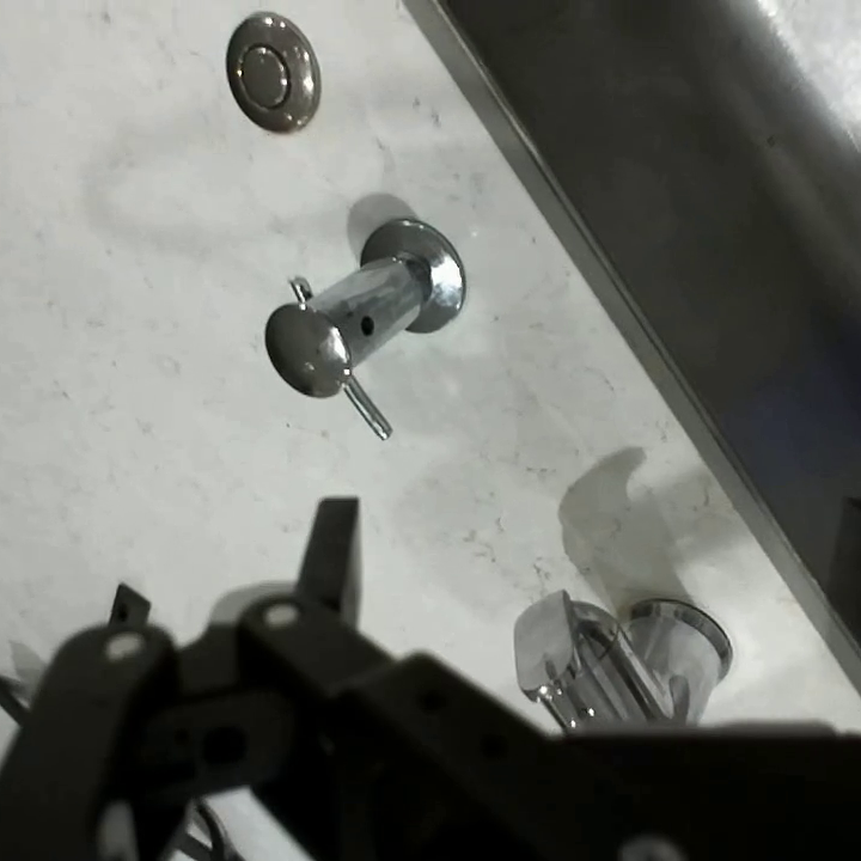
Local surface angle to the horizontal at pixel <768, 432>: 89°
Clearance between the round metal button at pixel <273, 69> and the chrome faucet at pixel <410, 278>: 5 cm
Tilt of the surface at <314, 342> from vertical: 77°
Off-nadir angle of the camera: 41°
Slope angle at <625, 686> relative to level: 88°
